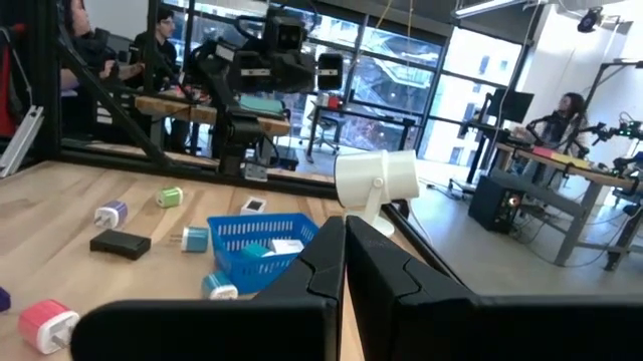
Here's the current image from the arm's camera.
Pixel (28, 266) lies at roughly 0.4 m from the camera.
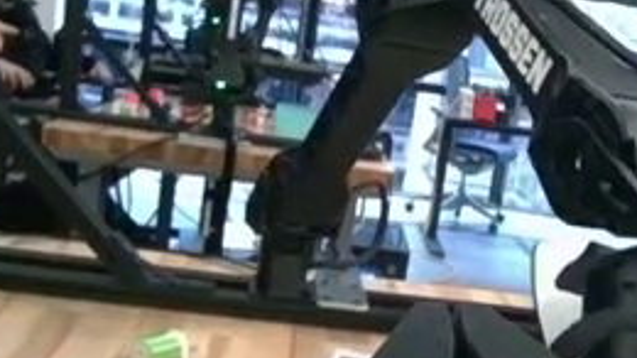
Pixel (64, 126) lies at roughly 1.8 m from the camera.
